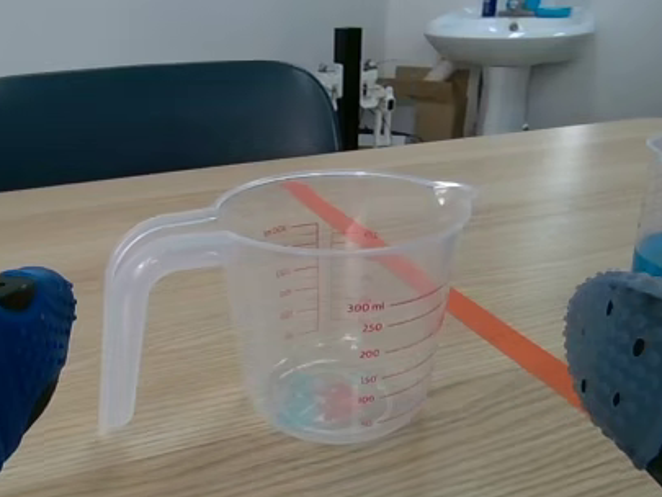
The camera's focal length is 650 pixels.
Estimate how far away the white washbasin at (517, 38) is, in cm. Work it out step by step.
True size ≈ 53.1 cm
Endpoints: (427, 37), (587, 39)
Size in the image = √((587 − 427)² + (39 − 37)²) = 160 px
Depth = focal length × true size / size in the image = 650 × 53.1 / 160 = 215.7 cm
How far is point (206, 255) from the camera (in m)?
0.227
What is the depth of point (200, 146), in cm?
73.6
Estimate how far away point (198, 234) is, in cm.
23.0
